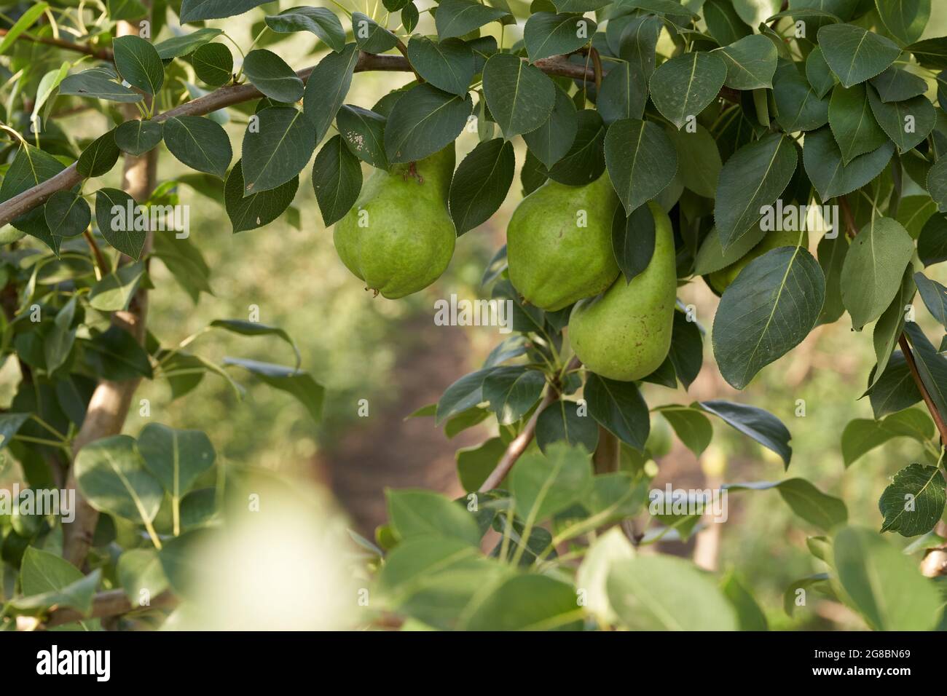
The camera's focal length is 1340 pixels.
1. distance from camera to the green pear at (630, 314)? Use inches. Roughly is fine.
32
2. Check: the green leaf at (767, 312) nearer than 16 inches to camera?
no
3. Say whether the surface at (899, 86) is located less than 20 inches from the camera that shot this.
no
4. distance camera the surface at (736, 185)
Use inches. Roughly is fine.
29
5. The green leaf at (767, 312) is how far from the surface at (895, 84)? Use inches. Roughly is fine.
6
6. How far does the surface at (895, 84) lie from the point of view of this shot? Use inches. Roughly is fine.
29
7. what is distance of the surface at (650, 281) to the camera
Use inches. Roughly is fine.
32
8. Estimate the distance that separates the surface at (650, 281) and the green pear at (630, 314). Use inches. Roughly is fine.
1
